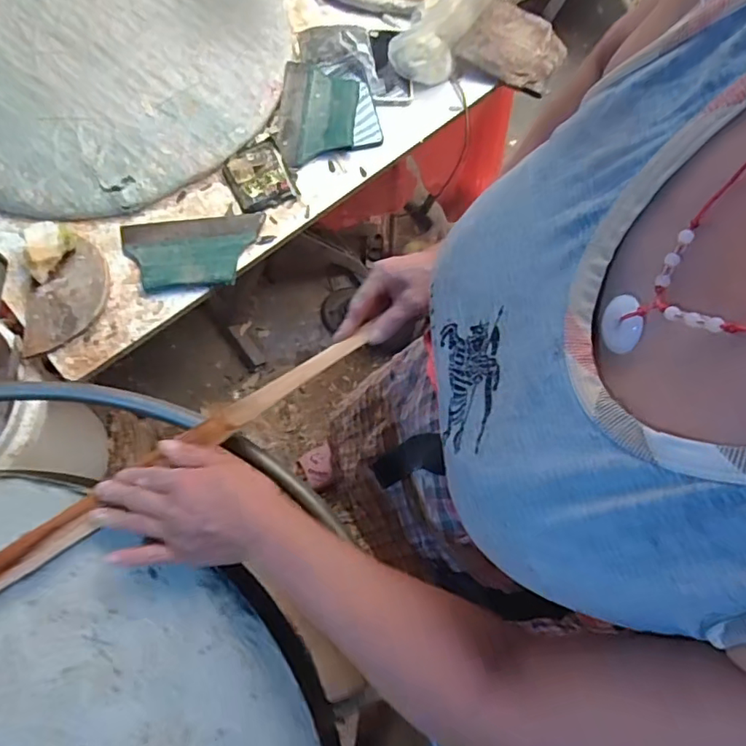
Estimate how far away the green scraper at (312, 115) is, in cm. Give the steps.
Edges: (297, 62), (297, 169)
Real size ≈ 17.1 cm
Size in the image = 169 - 62 = 107 px
Focal length ≈ 540 px
Distance = focal length × real size / size in the image = 540 × 17.1 / 107 = 86.3 cm
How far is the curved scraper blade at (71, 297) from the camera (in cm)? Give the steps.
Edges: (105, 262), (23, 355)
Real size ≈ 17.1 cm
Size in the image = √((105 - 23)² + (355 - 262)²) = 124 px
Distance = focal length × real size / size in the image = 540 × 17.1 / 124 = 74.5 cm
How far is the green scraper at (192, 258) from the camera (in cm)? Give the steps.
Edges: (122, 251), (258, 237)
Real size ≈ 19.7 cm
Size in the image = √((258 - 122)² + (251 - 237)²) = 137 px
Distance = focal length × real size / size in the image = 540 × 19.7 / 137 = 77.6 cm
